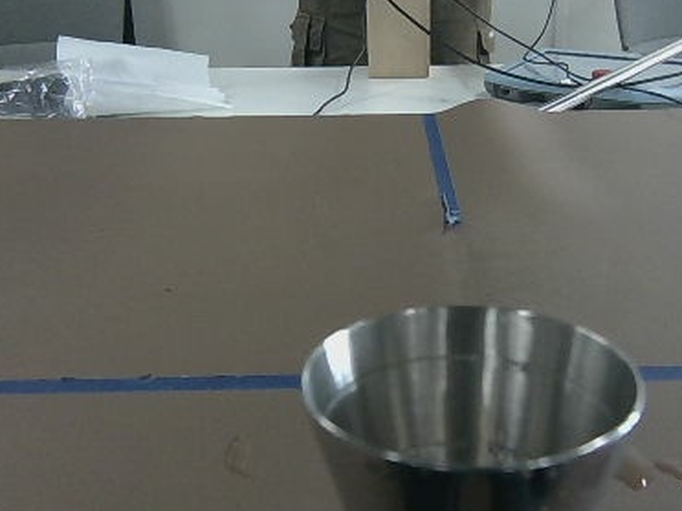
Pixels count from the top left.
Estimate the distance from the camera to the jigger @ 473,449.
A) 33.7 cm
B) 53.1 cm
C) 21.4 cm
C)
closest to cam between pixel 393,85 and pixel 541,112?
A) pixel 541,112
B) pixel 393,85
A)
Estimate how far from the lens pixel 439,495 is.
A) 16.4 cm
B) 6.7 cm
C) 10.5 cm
A)
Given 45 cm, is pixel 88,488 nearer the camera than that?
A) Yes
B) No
A)
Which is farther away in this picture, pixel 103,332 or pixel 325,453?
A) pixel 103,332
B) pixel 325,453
A)
